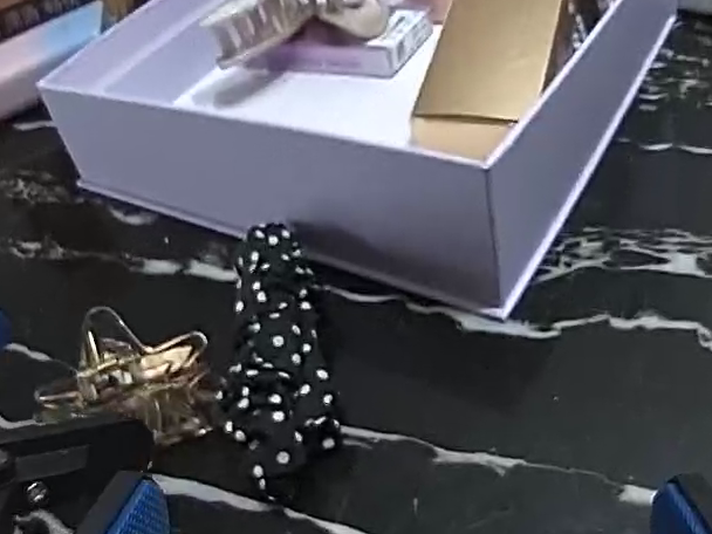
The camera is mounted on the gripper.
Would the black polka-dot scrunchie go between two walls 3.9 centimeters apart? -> Yes
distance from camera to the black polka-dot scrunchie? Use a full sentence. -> The range from the camera to the black polka-dot scrunchie is 19.5 centimeters.
